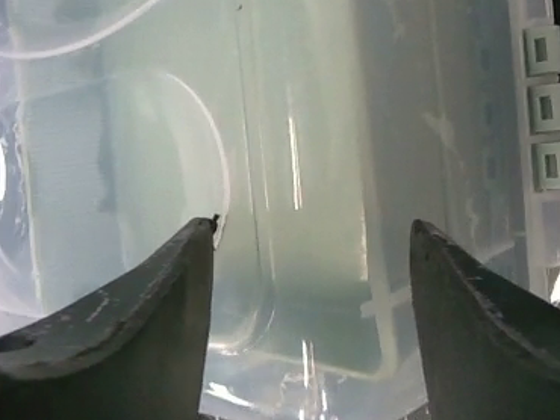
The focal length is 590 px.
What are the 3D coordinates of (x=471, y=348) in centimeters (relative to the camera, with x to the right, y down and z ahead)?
(3.0, 2.2, 9.3)

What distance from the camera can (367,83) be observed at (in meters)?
0.156

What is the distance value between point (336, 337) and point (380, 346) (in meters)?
0.013

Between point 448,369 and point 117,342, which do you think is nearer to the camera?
point 117,342

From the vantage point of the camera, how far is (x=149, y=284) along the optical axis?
10.4cm

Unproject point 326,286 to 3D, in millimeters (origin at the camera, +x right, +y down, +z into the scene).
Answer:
(13, 21, 165)

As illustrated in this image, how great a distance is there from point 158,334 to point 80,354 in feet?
0.079

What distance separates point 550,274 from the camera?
30.6cm

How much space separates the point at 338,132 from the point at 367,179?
1.5 centimetres

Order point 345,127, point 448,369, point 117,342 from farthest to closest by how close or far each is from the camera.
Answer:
point 345,127 → point 448,369 → point 117,342

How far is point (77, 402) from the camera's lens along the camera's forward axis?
66mm

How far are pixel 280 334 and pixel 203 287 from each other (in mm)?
44

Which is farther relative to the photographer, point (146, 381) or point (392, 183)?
point (392, 183)

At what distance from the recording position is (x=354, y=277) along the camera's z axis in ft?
0.538

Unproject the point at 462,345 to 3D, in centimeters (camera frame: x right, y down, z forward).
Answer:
(3.0, 2.2, 9.8)

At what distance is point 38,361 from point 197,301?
5.8 cm

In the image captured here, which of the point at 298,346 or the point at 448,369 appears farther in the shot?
the point at 298,346

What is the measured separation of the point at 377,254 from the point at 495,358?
0.278ft

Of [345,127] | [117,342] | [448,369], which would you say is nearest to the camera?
[117,342]

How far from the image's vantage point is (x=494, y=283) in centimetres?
10.1

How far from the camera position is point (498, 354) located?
0.079 meters

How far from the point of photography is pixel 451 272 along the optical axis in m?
0.107

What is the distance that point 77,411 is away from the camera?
66 mm
